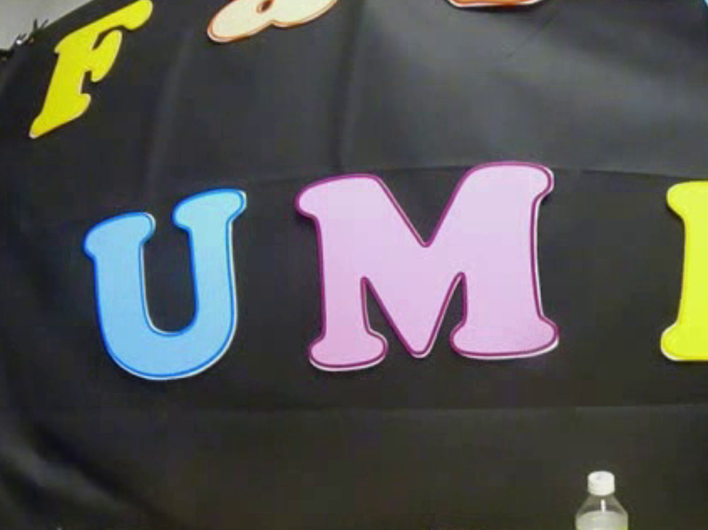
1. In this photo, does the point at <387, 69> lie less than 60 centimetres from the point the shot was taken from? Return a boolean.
false
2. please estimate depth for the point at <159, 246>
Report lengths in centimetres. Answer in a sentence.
The point at <159, 246> lies at roughly 93.5 centimetres from the camera.
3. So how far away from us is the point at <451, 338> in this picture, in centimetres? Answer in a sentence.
The point at <451, 338> lies at roughly 79.3 centimetres from the camera.
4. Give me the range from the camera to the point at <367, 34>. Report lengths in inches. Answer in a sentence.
Seen from the camera, the point at <367, 34> lies at a depth of 34.0 inches.
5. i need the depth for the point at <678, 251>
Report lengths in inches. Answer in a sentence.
The point at <678, 251> lies at roughly 27.9 inches from the camera.
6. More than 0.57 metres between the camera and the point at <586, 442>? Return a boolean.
true
